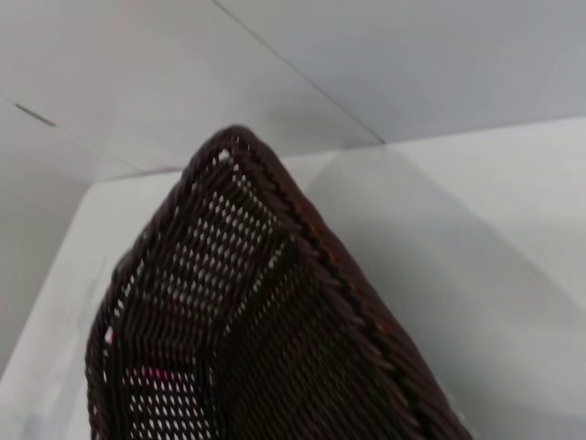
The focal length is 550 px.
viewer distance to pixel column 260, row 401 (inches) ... 15.0
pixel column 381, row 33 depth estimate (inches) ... 11.4
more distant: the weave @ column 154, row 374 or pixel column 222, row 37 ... weave @ column 154, row 374
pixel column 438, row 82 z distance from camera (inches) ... 12.4
